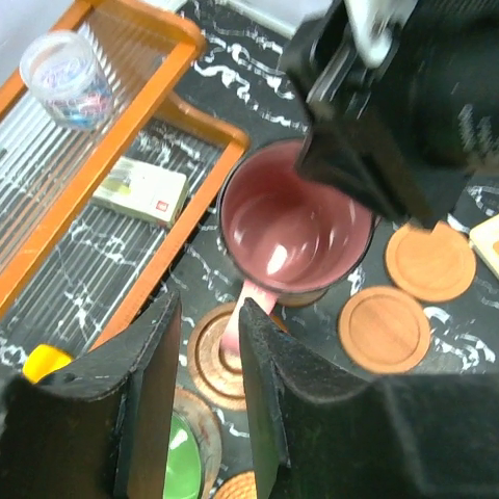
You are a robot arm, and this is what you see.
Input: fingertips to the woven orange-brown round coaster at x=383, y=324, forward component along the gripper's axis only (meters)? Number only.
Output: 0.129
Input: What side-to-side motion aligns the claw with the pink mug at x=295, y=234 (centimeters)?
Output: right: 5.8
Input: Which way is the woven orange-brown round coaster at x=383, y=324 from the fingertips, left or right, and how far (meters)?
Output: right: 0.174
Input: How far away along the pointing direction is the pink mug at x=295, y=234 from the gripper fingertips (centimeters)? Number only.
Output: 11.0
